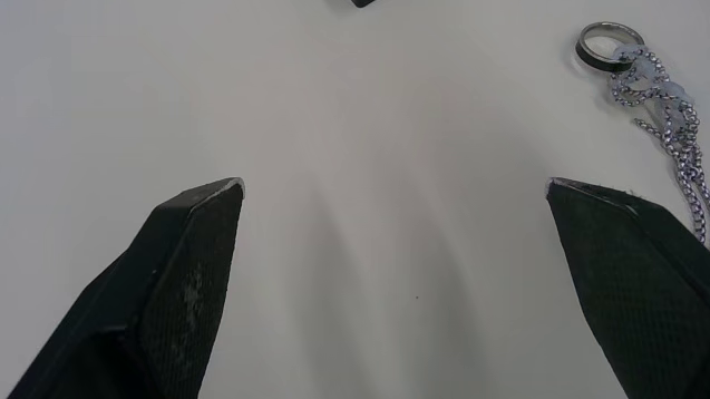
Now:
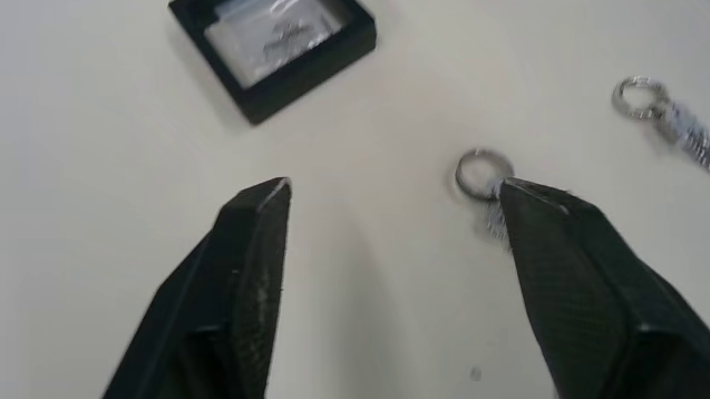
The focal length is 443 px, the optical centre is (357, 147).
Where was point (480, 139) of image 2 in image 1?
[605, 15]
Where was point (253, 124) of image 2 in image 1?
[359, 6]
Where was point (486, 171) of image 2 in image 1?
[612, 42]
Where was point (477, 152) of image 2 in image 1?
[603, 25]
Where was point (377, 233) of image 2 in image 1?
[492, 104]
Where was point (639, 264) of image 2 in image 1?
on the gripper
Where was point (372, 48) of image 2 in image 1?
out of view
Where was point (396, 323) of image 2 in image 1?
[515, 188]
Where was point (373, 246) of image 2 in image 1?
[489, 116]
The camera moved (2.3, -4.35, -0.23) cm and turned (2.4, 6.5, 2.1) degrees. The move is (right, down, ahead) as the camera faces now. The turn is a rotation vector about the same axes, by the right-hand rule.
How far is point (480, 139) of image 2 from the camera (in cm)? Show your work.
In image 1: (605, 15)
Lens distortion: small
Without the rotation = (605, 15) rotated by (-2.4, -6.5, -2.1) degrees = (536, 34)
Disparity in y = 34 - 139 = -105 px
Pixels from centre = 34 - 147 = -113 px
Depth = (focal length * move down - pixels from centre * move ahead) / disparity = (443 * (-4.35) - (-113) * (-0.23)) / (-105) = (-1927.05 - 25.99) / (-105) = -1953.04 / (-105) = 18.6 cm
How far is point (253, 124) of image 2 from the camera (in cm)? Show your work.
In image 1: (359, 6)
Lens distortion: small
Without the rotation = (359, 6) rotated by (-2.4, -6.5, -2.1) degrees = (304, 26)
Disparity in y = 26 - 124 = -98 px
Pixels from centre = 26 - 147 = -121 px
Depth = (focal length * move down - pixels from centre * move ahead) / disparity = (443 * (-4.35) - (-121) * (-0.23)) / (-98) = (-1927.05 - 27.83) / (-98) = -1954.88 / (-98) = 19.9 cm
